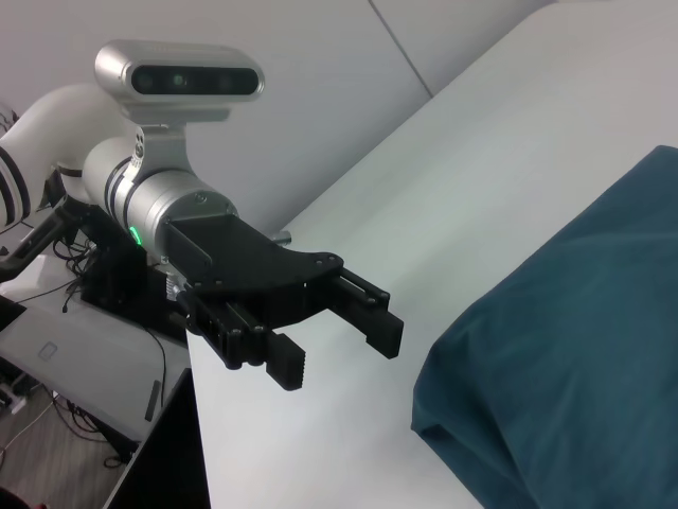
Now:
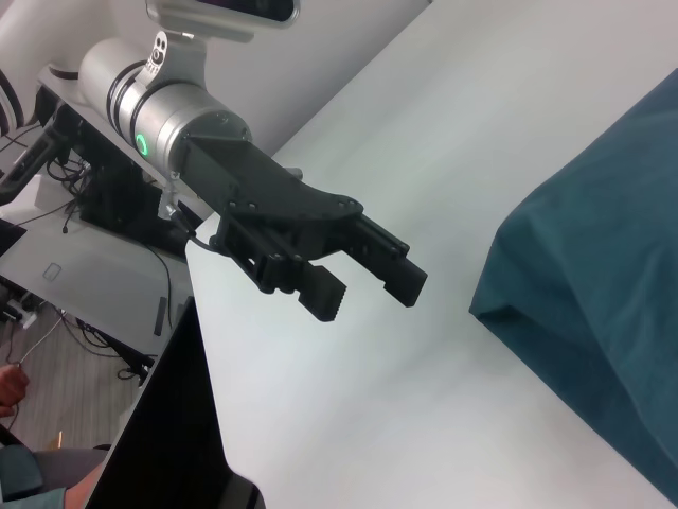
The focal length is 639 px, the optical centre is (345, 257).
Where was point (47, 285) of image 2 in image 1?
[41, 364]
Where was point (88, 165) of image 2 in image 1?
[94, 246]
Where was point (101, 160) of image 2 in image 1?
[107, 241]
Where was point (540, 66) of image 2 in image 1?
[538, 145]
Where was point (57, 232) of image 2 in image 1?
[57, 311]
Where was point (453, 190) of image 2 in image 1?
[455, 258]
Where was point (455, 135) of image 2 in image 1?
[456, 208]
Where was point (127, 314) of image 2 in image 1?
[119, 397]
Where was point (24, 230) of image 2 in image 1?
[24, 308]
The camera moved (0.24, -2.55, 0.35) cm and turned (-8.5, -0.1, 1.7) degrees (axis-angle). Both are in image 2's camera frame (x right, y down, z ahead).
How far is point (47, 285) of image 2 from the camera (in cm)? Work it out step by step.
Same point in image 1: (41, 364)
Lens distortion: small
Without the rotation = (41, 364) rotated by (8.5, 0.1, -1.7) degrees = (49, 277)
Shift in y = 277 - 285 = -8 px, too small to triangulate
Depth ≈ 192.9 cm
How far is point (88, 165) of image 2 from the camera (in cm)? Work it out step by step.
Same point in image 1: (94, 246)
Lens distortion: small
Without the rotation = (94, 246) rotated by (8.5, 0.1, -1.7) degrees = (90, 158)
Shift in y = 158 - 165 = -7 px, too small to triangulate
Depth ≈ 194.2 cm
